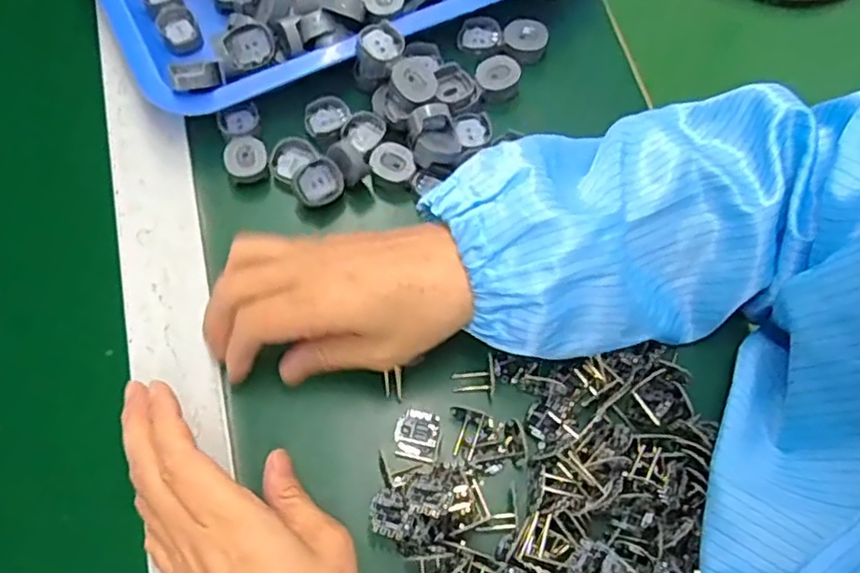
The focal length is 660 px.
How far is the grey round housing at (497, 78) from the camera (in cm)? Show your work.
Opposite edges: (497, 54), (497, 102)
Real span ≈ 3.1 cm
Span in the image = 102 - 54 = 48 px
Depth = focal length × real span / span in the image = 660 × 3.1 / 48 = 42.6 cm
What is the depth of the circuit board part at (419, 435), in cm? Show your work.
Opposite edges: (416, 409), (416, 461)
Real span ≈ 2.8 cm
Span in the image = 461 - 409 = 52 px
Depth = focal length × real span / span in the image = 660 × 2.8 / 52 = 35.5 cm
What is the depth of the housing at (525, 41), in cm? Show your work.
Opposite edges: (502, 39), (549, 39)
Real span ≈ 3.1 cm
Span in the image = 549 - 502 = 47 px
Depth = focal length × real span / span in the image = 660 × 3.1 / 47 = 43.5 cm
